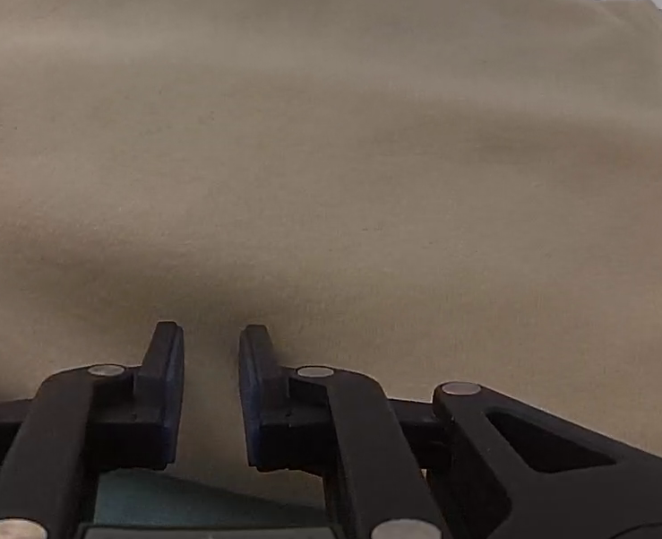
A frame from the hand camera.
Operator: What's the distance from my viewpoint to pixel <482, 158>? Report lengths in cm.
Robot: Approximately 20.4 centimetres
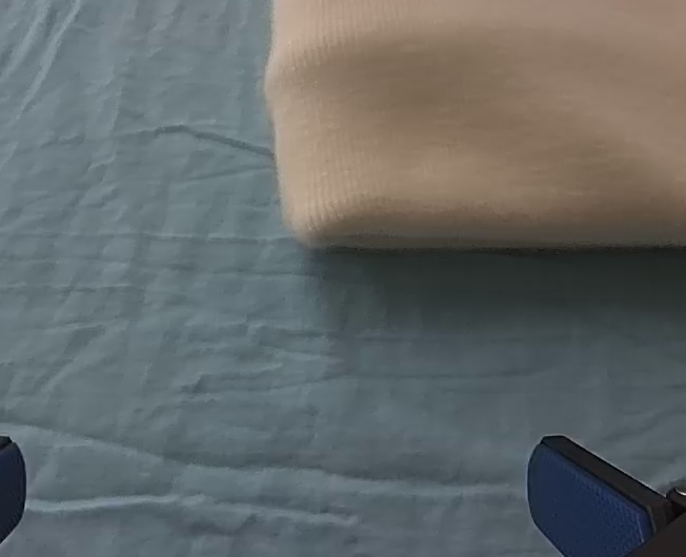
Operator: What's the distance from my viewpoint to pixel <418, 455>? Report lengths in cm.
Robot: Approximately 21.8 centimetres
